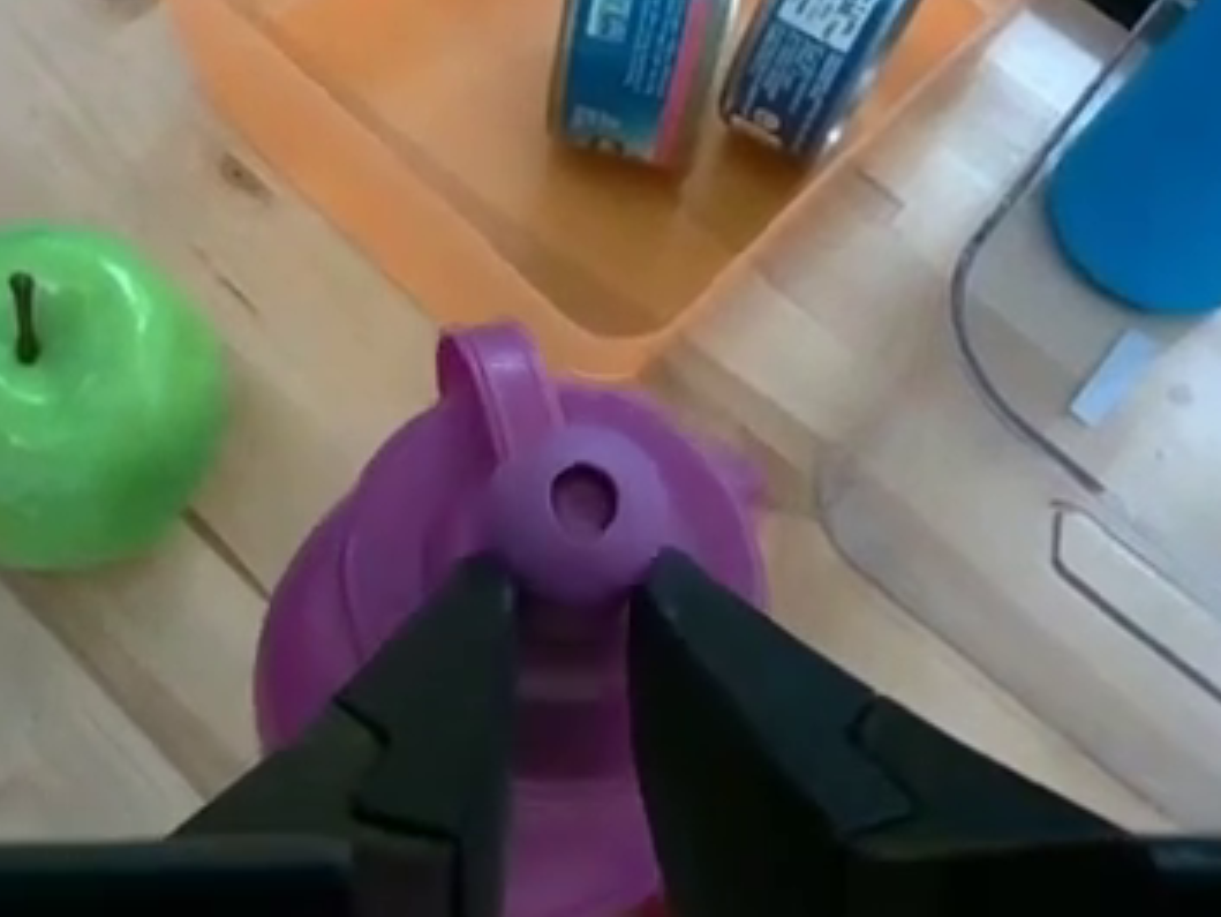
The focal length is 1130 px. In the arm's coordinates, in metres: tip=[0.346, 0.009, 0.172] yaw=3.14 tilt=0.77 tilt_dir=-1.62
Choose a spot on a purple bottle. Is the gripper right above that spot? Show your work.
Purple bottle: pixel (572, 718)
Where the gripper would land: (594, 614)
Error right in the picture ~ -0.002 m
Error up in the picture ~ -0.009 m
Picture right, in the arm's axes = (cos(yaw), sin(yaw)) = (cos(3.14), sin(3.14)) = (-1.000, 0.002)
Picture up, in the arm's axes = (-sin(yaw), cos(yaw)) = (-0.002, -1.000)
Move = error right * picture right + error up * picture up = -0.002 * (-1.000, 0.002) + (-0.009) * (-0.002, -1.000) = (0.002, 0.009) m
Goal = tip + move = (0.346, 0.009) + (0.002, 0.009) = (0.348, 0.018) m
Distance to move = sqrt(0.002**2 + 0.009**2) = 0.009 m
Lined up (within 0.02 m)? 0.009 < 0.02, so yes
